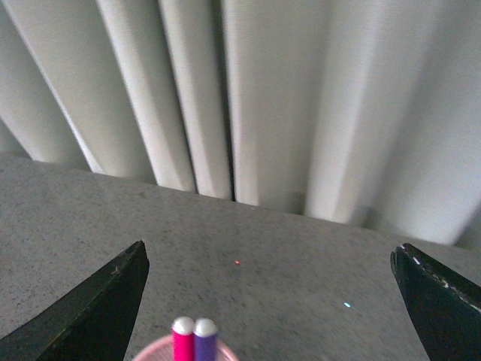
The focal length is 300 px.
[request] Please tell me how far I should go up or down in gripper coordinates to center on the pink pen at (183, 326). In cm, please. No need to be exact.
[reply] The TCP, moving up or down in the gripper's frame to center on the pink pen at (183, 326), needs to go 11 centimeters down.
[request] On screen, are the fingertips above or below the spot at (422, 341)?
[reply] In the camera image, the fingertips are above the spot at (422, 341).
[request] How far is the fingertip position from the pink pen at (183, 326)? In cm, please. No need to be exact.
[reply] The gap from the gripper tips to the pink pen at (183, 326) is around 13 centimeters.
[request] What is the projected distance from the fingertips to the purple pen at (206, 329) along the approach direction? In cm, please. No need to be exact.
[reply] Looking down the gripper's axis, the fingertips are behind the purple pen at (206, 329) by 5 centimeters.
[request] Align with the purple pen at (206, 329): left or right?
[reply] The purple pen at (206, 329) lies to the gripper's left.
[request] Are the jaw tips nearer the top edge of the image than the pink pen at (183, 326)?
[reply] Yes.
